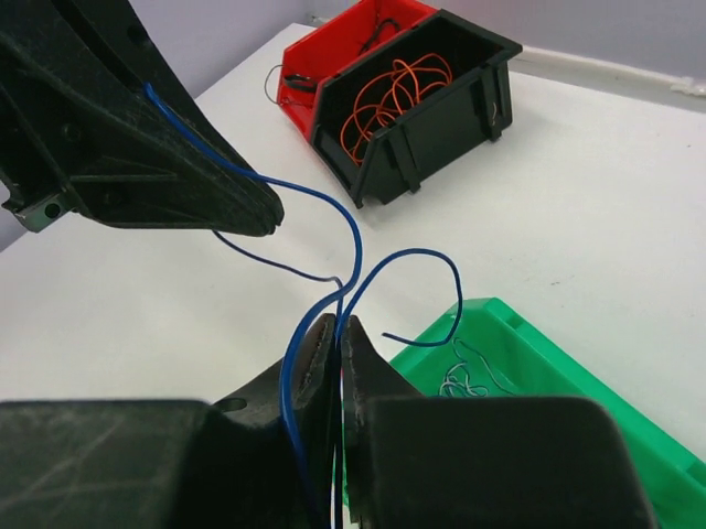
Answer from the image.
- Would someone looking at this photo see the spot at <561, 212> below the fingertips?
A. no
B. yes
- A
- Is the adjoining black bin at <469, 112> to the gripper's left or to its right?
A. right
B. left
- A
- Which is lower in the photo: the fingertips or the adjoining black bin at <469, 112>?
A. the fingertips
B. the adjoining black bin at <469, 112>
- A
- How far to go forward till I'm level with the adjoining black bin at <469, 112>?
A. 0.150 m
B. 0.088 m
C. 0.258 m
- C
